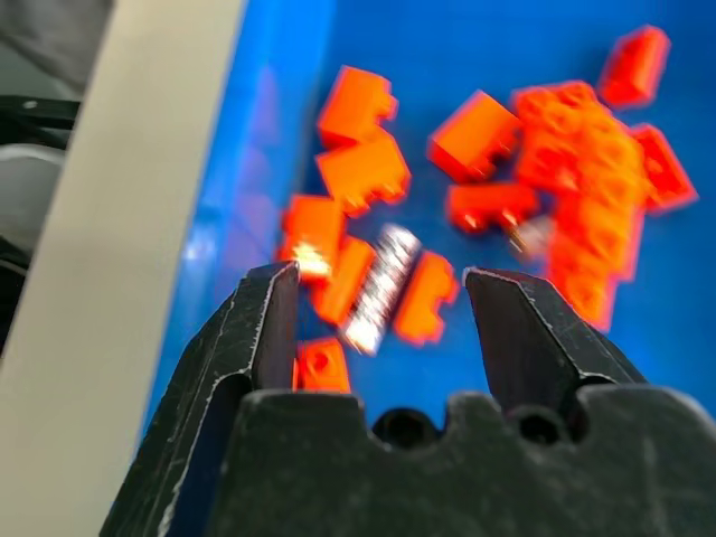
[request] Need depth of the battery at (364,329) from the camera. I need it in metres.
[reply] 0.146 metres
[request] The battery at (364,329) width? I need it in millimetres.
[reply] 13 millimetres
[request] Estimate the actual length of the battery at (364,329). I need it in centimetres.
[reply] 4.5 centimetres
